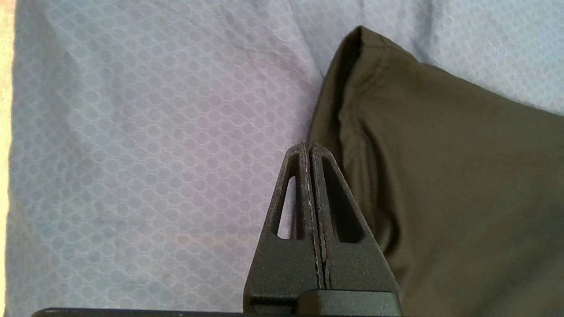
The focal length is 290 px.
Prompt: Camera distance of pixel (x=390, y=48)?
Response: 0.176 meters.

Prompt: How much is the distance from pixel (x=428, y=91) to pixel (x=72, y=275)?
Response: 0.237 meters.

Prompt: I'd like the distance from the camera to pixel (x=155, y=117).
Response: 0.162 meters.

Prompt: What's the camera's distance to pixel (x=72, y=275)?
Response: 0.152 meters.

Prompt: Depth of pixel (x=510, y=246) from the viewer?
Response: 0.204 meters.

